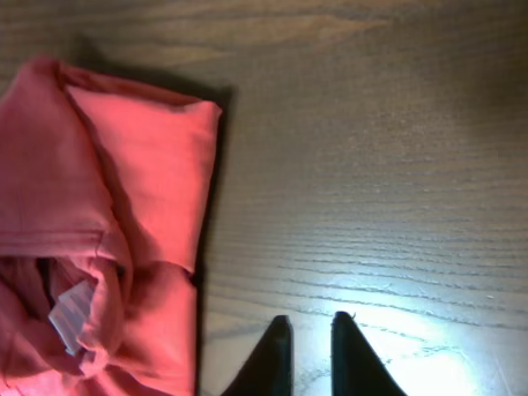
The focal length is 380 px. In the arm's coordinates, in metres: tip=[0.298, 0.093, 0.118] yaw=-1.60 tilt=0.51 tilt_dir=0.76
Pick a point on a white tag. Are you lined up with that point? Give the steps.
White tag: pixel (71, 312)
Going straight down, the gripper lands at: (393, 250)
Offset right in the picture ≈ -0.180 m
Offset up in the picture ≈ -0.039 m
Picture right, in the arm's axes = (cos(yaw), sin(yaw)) = (cos(-1.60), sin(-1.60)) = (-0.029, -1.000)
Picture up, in the arm's axes = (-sin(yaw), cos(yaw)) = (1.000, -0.029)
Move = offset right · picture right + offset up · picture up = -0.180 · (-0.029, -1.000) + (-0.039) · (1.000, -0.029) = (-0.034, 0.181) m
Goal = tip + move = (0.298, 0.093) + (-0.034, 0.181) = (0.264, 0.274) m
Length of the move = √((-0.034)² + 0.181²) = 0.184 m
Lined up (within 0.02 m)? 0.184 ≥ 0.02, so no
